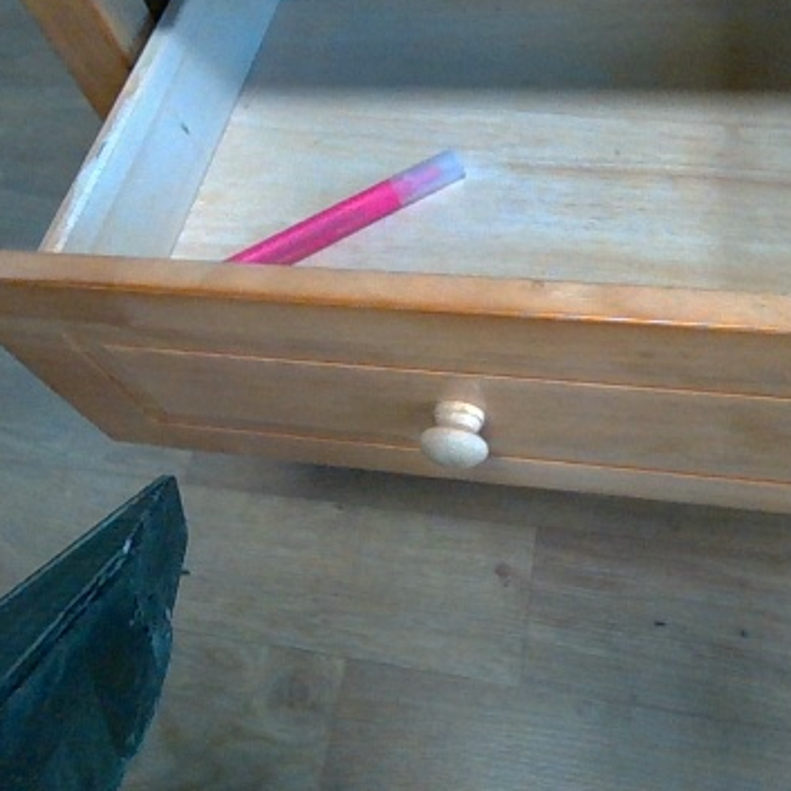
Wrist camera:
How much space is there between your fingertips and the pulled-out drawer at (503, 377) in mm? Tell me briefly.

Around 197mm to the pulled-out drawer at (503, 377).

Question for the scene: gripper goes 200mm ahead in its facing direction — is the pink marker at (352, 216) still beyond it?

yes

The pink marker at (352, 216), left or right of the fingertips, and how much in mm? Tell me briefly.

Close to 59mm left.

